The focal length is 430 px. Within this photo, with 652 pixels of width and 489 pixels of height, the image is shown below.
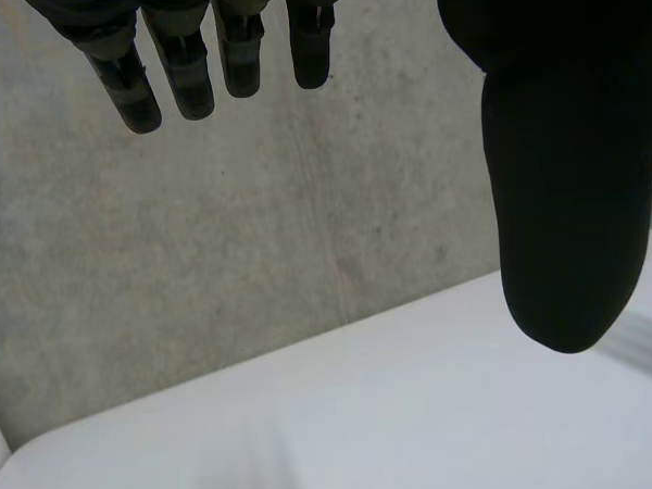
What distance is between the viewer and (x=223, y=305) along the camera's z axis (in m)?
0.716

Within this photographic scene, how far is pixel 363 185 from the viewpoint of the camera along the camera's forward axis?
2.459 ft

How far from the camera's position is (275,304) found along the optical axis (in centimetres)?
74.0

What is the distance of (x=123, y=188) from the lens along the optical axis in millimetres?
646

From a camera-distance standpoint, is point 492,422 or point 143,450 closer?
point 492,422

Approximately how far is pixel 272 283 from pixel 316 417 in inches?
10.26

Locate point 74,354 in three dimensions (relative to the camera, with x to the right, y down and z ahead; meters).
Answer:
(-0.396, 0.174, 0.666)

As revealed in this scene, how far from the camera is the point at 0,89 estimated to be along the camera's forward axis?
23.04 inches

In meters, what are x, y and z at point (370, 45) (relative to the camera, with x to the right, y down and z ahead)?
(0.074, -0.336, 0.715)

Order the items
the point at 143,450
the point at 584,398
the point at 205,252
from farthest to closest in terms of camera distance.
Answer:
the point at 205,252
the point at 143,450
the point at 584,398

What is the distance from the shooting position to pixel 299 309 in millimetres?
753

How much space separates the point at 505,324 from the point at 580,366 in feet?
0.484

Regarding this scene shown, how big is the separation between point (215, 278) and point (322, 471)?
363mm

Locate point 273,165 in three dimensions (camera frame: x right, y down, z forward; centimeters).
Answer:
(-8.7, -13.0, 70.2)

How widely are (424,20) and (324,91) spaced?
221mm

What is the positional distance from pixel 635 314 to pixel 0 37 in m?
0.938

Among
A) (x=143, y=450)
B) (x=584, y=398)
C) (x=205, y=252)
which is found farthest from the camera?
(x=205, y=252)

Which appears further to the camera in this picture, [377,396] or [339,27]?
[339,27]

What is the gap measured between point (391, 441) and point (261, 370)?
292mm

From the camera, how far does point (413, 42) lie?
2.410ft

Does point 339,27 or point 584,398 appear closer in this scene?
point 584,398

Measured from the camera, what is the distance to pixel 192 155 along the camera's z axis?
0.666m

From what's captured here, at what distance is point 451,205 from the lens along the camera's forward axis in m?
0.803
